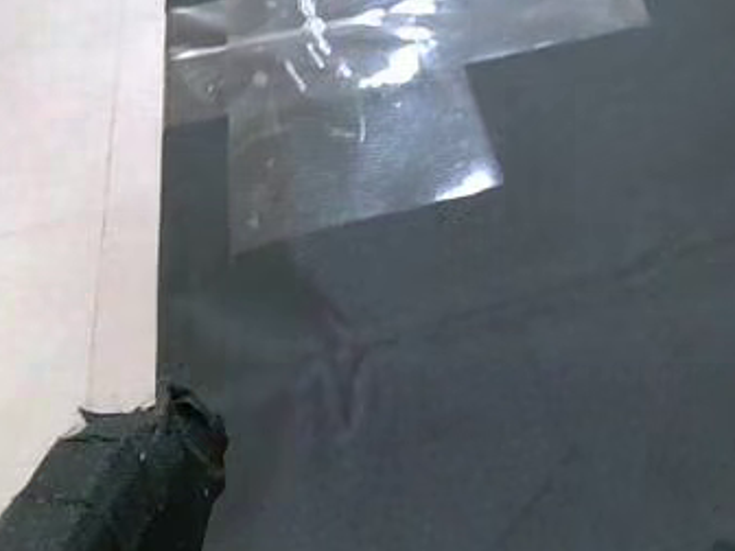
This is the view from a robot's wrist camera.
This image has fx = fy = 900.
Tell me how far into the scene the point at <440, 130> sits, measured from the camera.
0.272 m.
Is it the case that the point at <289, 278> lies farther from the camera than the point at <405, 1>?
Nope.
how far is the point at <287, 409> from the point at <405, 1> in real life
0.177 m.
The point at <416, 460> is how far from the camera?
0.193 m.
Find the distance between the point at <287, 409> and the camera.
0.209 m.
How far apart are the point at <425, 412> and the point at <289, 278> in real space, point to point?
0.059 m.
